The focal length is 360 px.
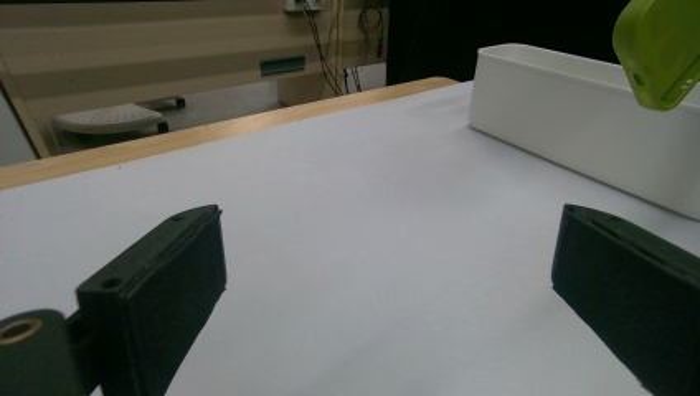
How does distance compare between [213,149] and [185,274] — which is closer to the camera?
[185,274]

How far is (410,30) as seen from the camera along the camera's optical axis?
1.391 m

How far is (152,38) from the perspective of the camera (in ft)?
3.993

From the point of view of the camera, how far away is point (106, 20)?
3.657ft

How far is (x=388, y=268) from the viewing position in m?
0.255

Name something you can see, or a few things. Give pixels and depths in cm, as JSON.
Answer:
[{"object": "case", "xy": [661, 48], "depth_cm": 20.8}]

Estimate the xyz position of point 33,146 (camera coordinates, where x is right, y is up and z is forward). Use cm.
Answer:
(-102.0, 16.7, 114.4)

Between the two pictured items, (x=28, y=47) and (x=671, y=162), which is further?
(x=28, y=47)

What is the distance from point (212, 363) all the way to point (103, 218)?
0.172m

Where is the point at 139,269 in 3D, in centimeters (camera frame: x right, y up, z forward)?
(-3.8, -1.3, 6.5)

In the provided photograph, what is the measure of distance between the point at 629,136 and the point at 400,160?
21.3 centimetres

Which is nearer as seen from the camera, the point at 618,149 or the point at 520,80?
the point at 618,149

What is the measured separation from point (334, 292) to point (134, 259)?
17.6cm

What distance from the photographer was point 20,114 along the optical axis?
1.086 meters

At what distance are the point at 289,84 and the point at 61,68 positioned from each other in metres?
1.112

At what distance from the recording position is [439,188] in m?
0.345

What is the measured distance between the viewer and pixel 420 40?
4.508 ft

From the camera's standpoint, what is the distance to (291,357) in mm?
196
